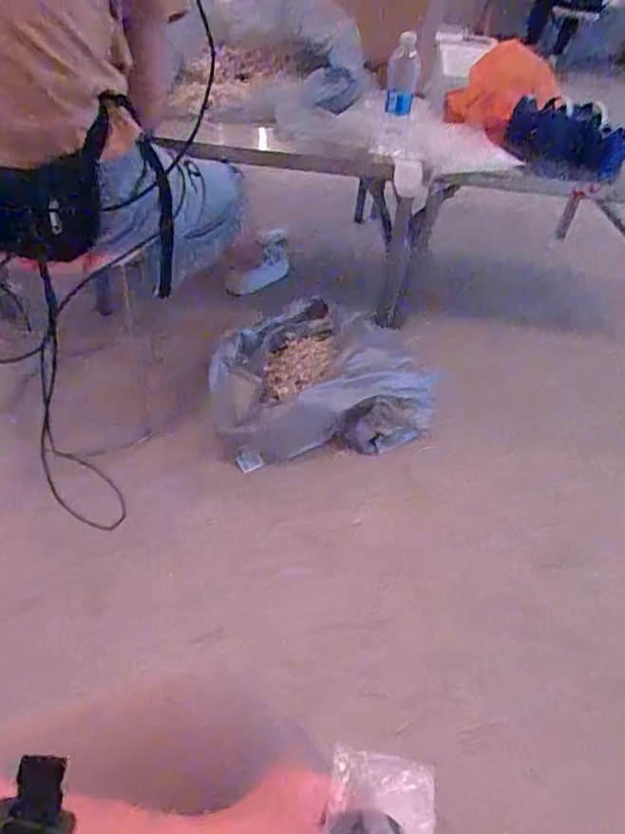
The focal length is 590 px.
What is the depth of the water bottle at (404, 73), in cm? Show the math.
Opposite edges: (411, 30), (394, 115)
Real size ≈ 17.9 cm
Size in the image = √((411 - 394)² + (115 - 30)²) = 87 px
Depth = focal length · real size / size in the image = 590 · 17.9 / 87 = 121.4 cm
